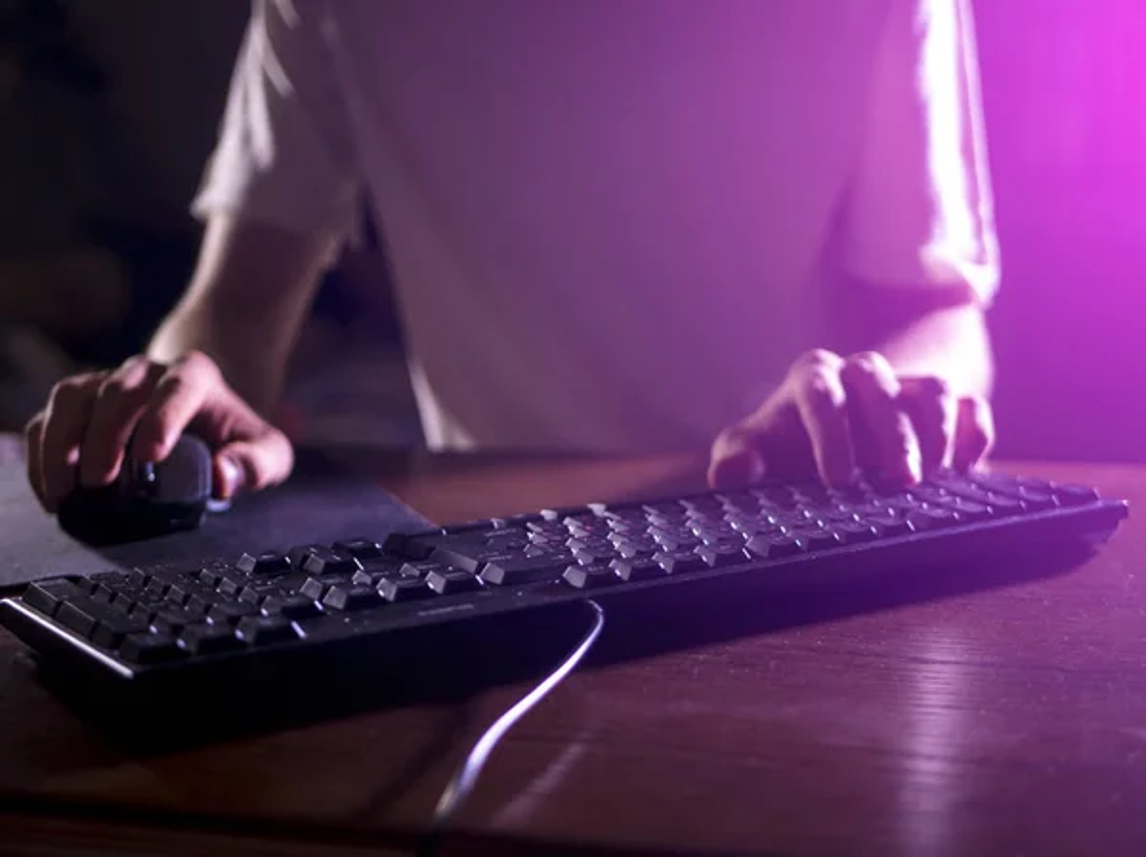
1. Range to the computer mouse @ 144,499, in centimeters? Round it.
82 centimeters
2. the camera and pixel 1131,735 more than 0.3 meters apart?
yep
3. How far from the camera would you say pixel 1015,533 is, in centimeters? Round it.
76 centimeters
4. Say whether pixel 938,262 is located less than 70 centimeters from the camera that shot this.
nope
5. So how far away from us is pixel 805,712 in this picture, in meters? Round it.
0.61 meters
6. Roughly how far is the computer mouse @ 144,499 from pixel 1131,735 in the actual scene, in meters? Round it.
0.43 meters
